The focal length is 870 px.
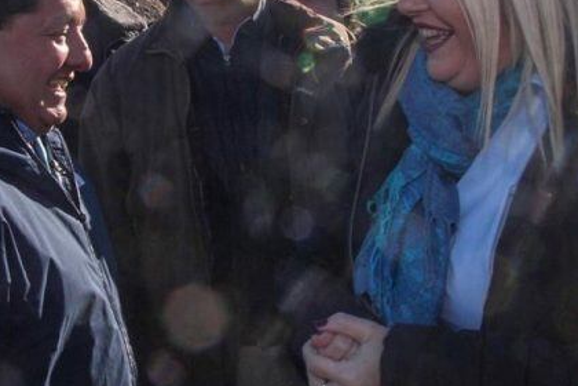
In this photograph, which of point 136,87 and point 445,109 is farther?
point 136,87

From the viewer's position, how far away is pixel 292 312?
1.93 m

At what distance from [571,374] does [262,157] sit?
152 centimetres

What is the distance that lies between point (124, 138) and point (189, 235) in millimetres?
393

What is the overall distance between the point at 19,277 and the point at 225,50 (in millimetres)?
1536

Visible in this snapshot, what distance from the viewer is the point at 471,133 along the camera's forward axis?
172 cm

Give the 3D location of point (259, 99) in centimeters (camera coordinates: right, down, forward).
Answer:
(-10, -31, 290)

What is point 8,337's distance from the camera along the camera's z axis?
5.31ft

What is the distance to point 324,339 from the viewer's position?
5.49 feet

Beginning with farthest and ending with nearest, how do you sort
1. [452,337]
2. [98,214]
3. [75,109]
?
[75,109], [98,214], [452,337]

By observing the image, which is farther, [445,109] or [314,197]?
[314,197]

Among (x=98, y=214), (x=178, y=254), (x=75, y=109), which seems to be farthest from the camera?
(x=75, y=109)

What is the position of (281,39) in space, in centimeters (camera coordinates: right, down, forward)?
(-3, -53, 297)

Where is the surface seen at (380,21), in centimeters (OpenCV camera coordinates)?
(21, -40, 201)

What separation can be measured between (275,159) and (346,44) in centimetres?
45

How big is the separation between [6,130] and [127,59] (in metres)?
1.18

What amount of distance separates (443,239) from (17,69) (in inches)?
36.6

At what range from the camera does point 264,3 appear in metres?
3.04

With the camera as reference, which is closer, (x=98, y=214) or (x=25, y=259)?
(x=25, y=259)

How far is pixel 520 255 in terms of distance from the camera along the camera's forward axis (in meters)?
1.55

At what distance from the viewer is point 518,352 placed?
5.00 feet

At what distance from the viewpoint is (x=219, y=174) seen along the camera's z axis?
9.32ft

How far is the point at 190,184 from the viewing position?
108 inches
